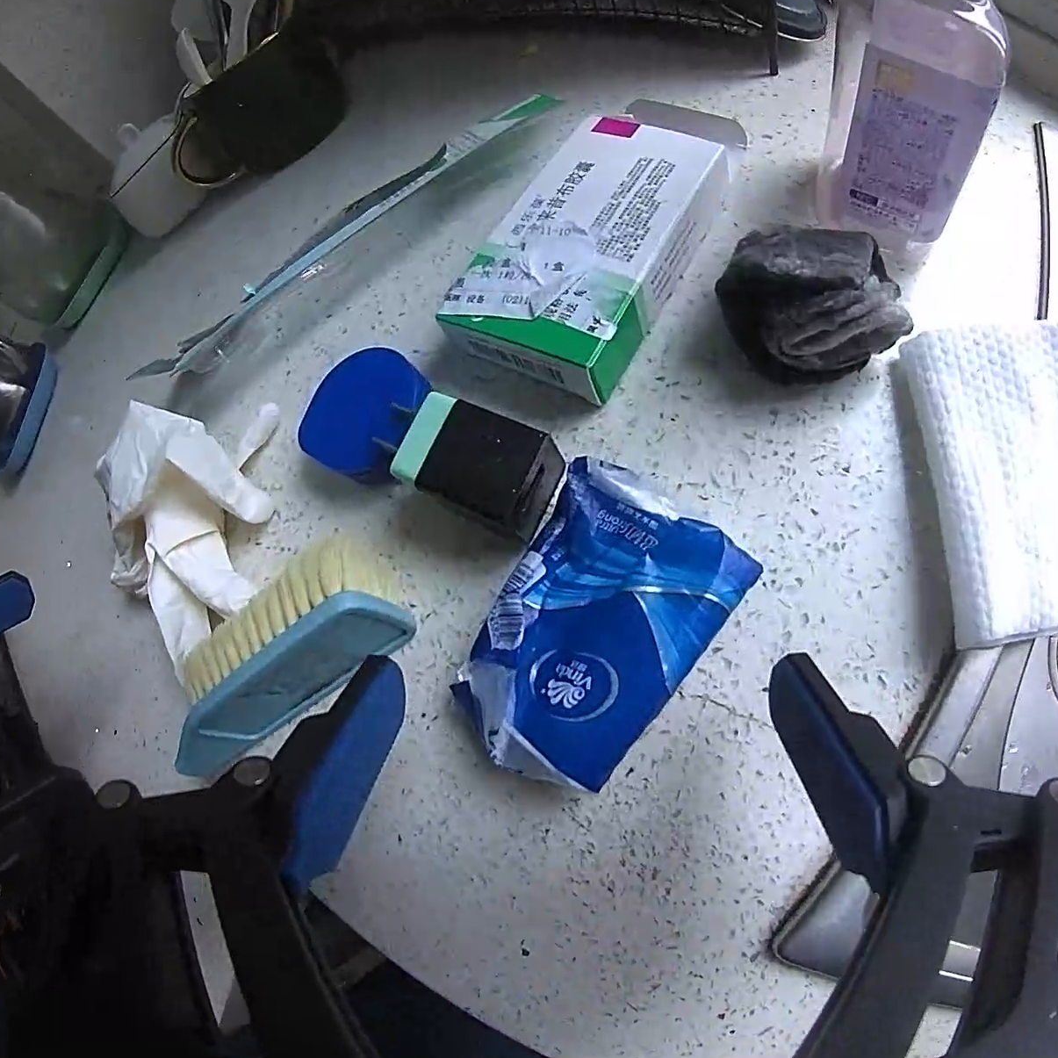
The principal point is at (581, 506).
From the gripper camera's point of view, where exactly is the blue tissue pack? Please answer with x, y, z in mm using the axes x right, y down, z forward.
=> (8, 17, 125)
